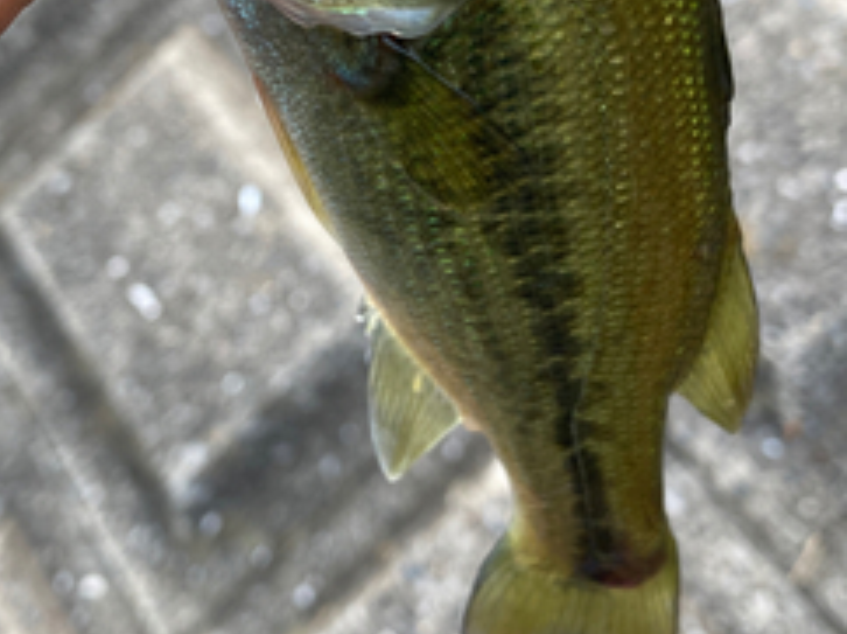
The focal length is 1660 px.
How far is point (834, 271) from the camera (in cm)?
50.1
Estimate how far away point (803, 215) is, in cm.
51.1
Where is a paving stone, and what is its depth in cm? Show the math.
Position in the image: (169, 260)
Opposite edges: (159, 50), (204, 502)
Span in the image = √((204 − 159)² + (502 − 50)²) = 454 px
Physical span ≈ 16.0 cm
Depth = focal length × physical span ÷ span in the image = 1660 × 16.0 ÷ 454 = 58.5 cm
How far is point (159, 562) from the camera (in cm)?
55.9
